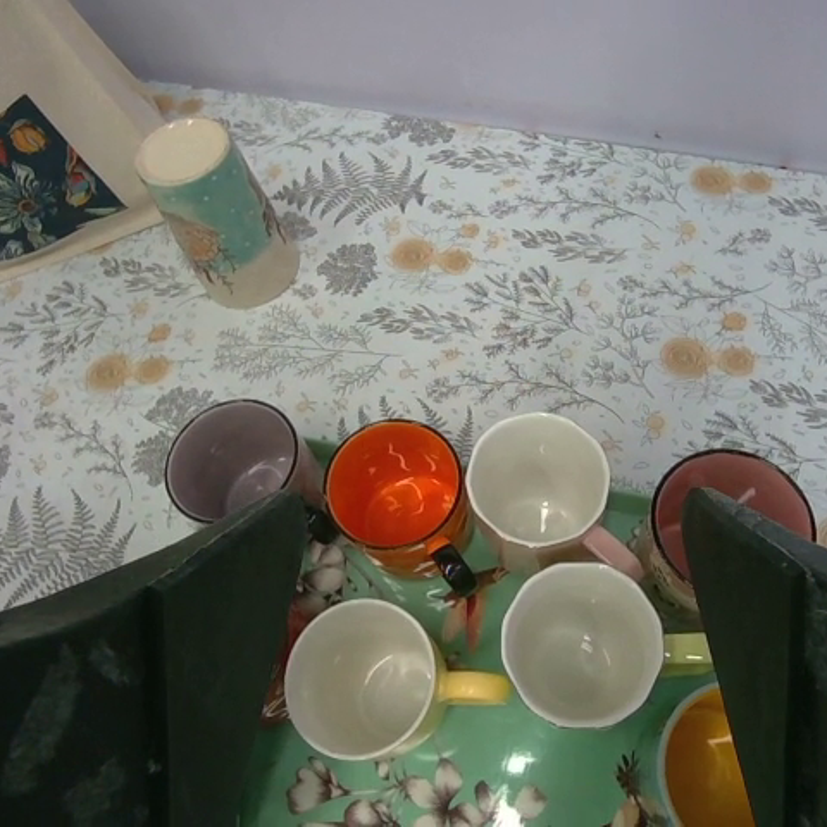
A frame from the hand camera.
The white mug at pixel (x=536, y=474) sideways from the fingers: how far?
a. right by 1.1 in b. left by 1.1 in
a
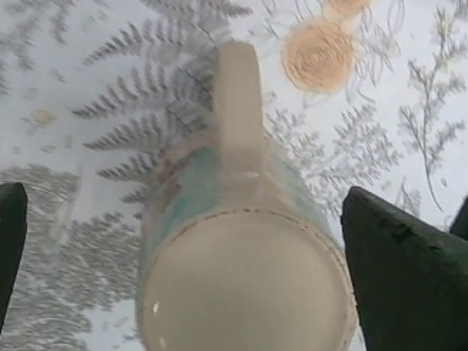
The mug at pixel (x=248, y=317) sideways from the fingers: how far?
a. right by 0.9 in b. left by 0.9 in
a
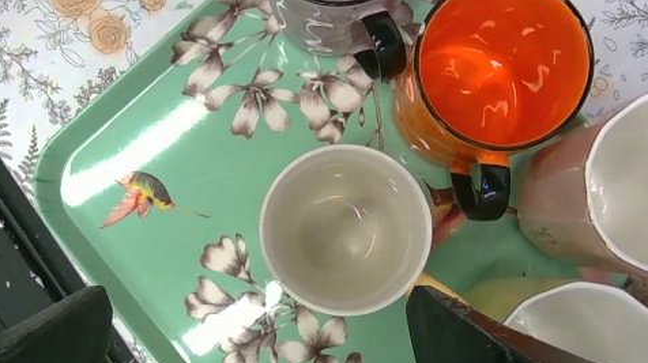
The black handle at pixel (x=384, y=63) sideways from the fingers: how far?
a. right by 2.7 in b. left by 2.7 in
a
